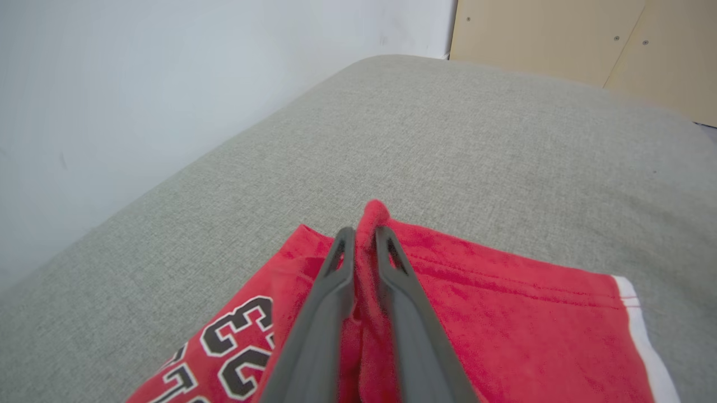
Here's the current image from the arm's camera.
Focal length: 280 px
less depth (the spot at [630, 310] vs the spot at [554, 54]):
the spot at [630, 310]
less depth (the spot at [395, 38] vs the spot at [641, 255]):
the spot at [641, 255]
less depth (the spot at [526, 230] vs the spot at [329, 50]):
the spot at [526, 230]
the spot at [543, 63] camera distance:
1054 millimetres
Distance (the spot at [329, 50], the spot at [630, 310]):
607 millimetres
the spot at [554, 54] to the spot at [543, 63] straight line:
47 millimetres
